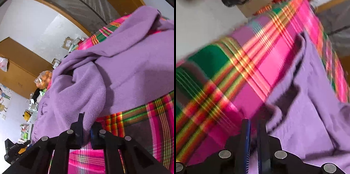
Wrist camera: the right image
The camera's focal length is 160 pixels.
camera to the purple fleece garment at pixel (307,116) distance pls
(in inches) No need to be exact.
about 9 in

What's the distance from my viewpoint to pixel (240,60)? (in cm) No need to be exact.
about 18 cm

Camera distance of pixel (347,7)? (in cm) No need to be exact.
about 141 cm

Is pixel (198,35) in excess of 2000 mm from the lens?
no

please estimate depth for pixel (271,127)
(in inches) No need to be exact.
about 7 in

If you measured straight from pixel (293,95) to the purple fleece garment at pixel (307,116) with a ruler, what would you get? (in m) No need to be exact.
about 0.05 m

